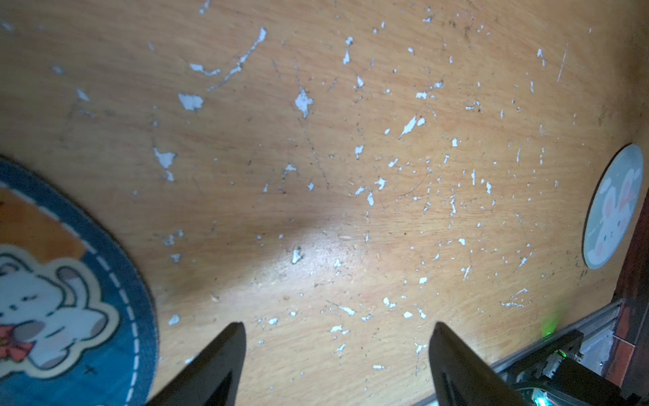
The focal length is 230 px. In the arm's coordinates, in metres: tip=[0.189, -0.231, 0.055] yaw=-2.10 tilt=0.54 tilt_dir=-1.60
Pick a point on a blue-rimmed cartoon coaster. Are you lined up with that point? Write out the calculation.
Blue-rimmed cartoon coaster: at (79, 332)
Going straight down, the gripper lands at: (292, 278)
Error right in the picture ≈ -0.091 m
Error up in the picture ≈ 0.000 m
Picture right, in the arm's axes = (cos(yaw), sin(yaw)) = (cos(-2.10), sin(-2.10)) = (-0.505, -0.863)
Picture up, in the arm's axes = (-sin(yaw), cos(yaw)) = (0.863, -0.505)
Move = error right · picture right + error up · picture up = -0.091 · (-0.505, -0.863) + 0.000 · (0.863, -0.505) = (0.046, 0.079) m
New position = tip + move = (0.189, -0.231) + (0.046, 0.079) = (0.235, -0.152) m
Distance to move = √(0.046² + 0.079²) = 0.091 m
Lined up (within 0.02 m)? 0.091 ≥ 0.02, so no
